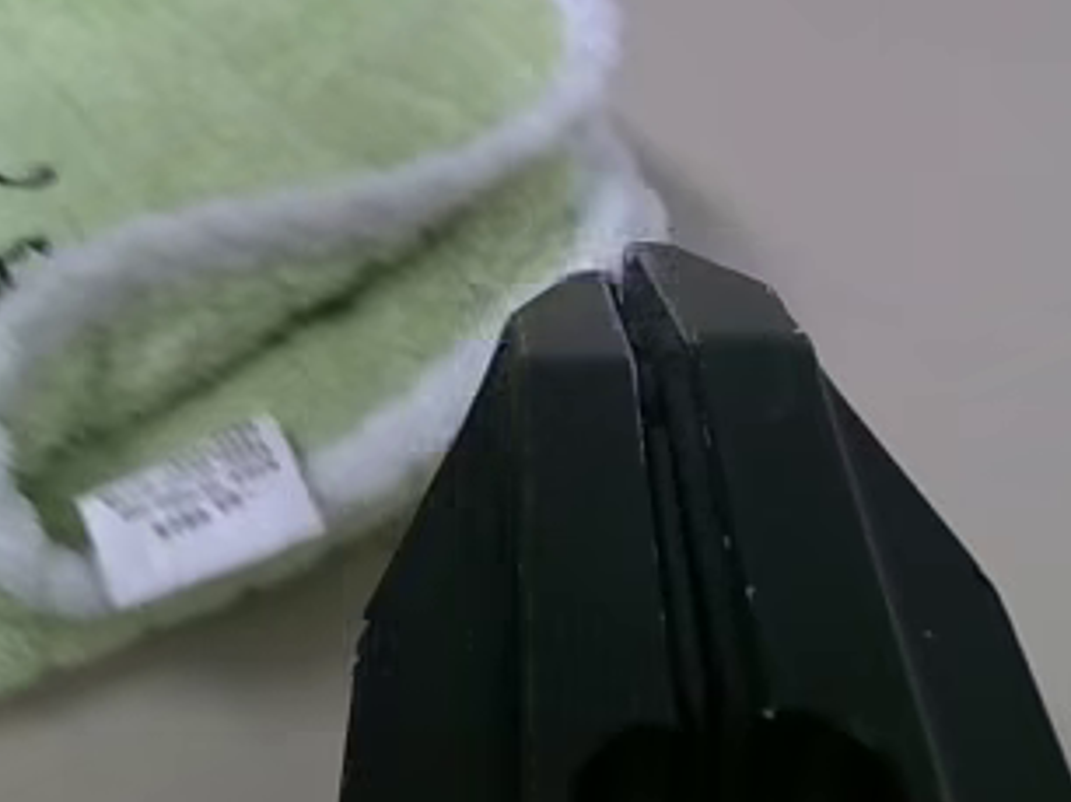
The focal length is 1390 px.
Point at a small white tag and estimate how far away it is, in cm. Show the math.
Pixel: (197, 513)
Edge pixels: (96, 559), (302, 472)
Apparent size = sqrt((302 - 96)**2 + (559 - 472)**2) = 224 px
True size ~ 2.5 cm
Distance from the camera = focal length * true size / apparent size = 1390 * 2.5 / 224 = 15.5 cm
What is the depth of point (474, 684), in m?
0.062
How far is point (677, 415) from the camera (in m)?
0.074
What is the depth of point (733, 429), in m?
0.071
